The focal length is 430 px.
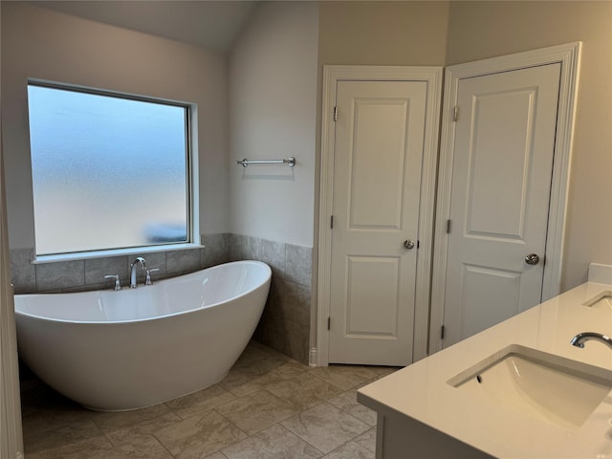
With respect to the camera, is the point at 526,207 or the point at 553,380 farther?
the point at 526,207

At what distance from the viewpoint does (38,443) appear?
2.14 metres

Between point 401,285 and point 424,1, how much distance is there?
1864 mm

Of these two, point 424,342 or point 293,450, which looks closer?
point 293,450

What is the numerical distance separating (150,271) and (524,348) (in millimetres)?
2624

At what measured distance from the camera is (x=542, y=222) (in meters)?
2.41

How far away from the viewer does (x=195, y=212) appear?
356cm

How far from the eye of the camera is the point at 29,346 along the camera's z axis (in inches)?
86.4

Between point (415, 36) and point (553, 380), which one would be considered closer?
point (553, 380)

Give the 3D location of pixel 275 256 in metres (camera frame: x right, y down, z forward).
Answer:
(-0.23, 0.21, 3.28)

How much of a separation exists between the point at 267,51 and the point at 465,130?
1.58 m

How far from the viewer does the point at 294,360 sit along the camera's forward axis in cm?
319

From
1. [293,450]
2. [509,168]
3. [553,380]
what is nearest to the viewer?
[553,380]

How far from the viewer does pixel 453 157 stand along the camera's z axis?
2760 mm

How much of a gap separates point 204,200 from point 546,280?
100 inches

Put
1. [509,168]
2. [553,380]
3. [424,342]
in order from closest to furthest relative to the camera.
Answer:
[553,380] → [509,168] → [424,342]

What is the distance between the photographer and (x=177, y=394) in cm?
259

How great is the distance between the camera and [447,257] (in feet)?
9.34

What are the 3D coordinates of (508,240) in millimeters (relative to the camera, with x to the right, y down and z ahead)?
(1222, 66, 2570)

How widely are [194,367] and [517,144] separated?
7.64ft

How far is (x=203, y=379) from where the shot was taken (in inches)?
106

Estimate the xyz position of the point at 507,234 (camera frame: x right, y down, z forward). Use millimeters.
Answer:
(1216, 32, 2570)

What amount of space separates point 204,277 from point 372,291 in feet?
4.33
